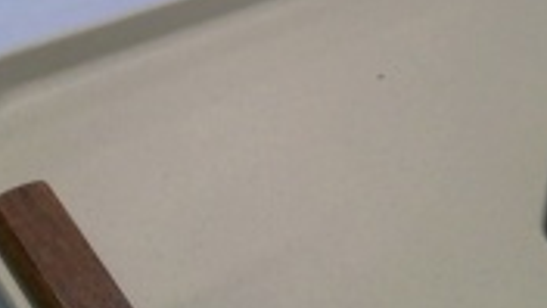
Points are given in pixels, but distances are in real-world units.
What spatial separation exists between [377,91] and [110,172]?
100 millimetres

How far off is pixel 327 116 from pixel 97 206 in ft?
0.268

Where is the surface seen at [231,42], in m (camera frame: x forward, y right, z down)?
(0.221, -0.014, -0.037)

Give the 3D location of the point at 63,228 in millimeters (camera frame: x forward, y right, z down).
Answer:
(145, -46, 16)

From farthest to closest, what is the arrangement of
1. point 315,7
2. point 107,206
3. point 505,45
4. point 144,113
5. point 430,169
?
point 505,45 > point 315,7 > point 430,169 > point 144,113 > point 107,206

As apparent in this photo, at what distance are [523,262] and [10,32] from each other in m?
0.165

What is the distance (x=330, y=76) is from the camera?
229 millimetres

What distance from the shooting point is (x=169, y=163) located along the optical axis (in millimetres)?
183

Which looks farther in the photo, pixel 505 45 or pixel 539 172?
pixel 505 45

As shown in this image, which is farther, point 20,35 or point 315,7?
point 315,7

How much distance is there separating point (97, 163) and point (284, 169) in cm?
5.3

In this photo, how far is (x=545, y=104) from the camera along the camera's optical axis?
258 mm

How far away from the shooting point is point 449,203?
20.9 cm

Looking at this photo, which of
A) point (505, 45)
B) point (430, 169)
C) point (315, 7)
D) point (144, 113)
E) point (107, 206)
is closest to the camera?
point (107, 206)

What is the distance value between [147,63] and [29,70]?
0.125 feet

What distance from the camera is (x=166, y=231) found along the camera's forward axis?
0.555ft

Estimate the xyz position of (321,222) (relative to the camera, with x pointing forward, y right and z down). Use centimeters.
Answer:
(18.8, 1.2, 1.8)

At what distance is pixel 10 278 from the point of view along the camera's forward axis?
0.454 feet

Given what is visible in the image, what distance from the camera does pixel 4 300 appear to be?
0.478 ft

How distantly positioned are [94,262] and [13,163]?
0.042 m

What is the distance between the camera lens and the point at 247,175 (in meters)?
0.189

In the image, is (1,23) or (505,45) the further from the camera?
(505,45)

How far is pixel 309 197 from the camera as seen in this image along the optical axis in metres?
0.192
